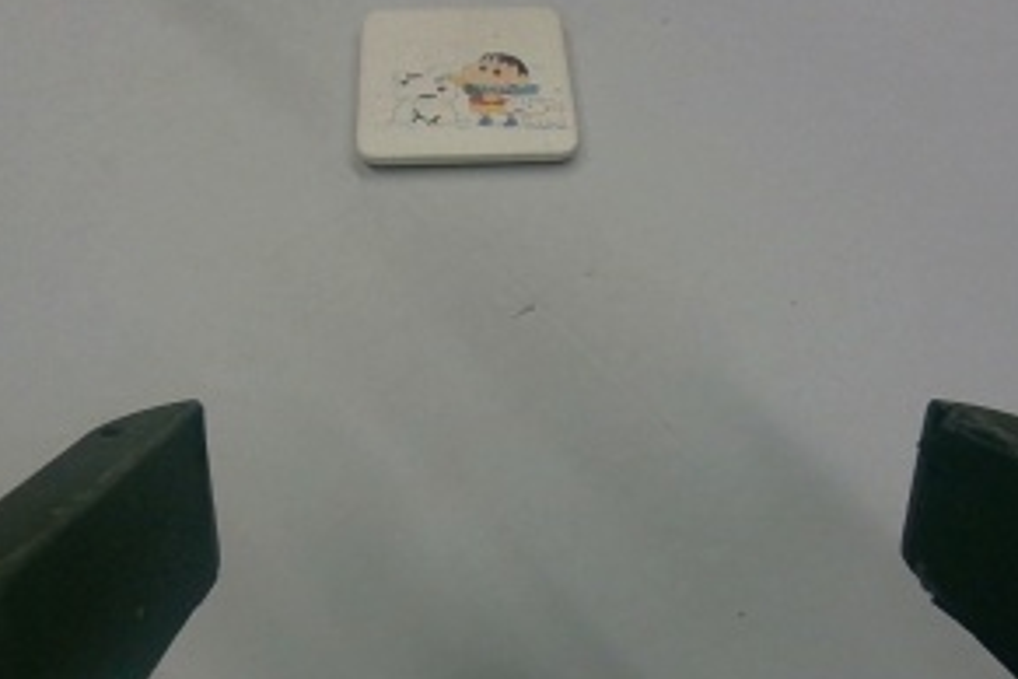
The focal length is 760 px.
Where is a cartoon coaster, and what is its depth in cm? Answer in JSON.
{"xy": [463, 75], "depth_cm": 20.7}
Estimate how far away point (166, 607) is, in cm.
8.2
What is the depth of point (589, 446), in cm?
16.5
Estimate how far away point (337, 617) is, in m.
0.148
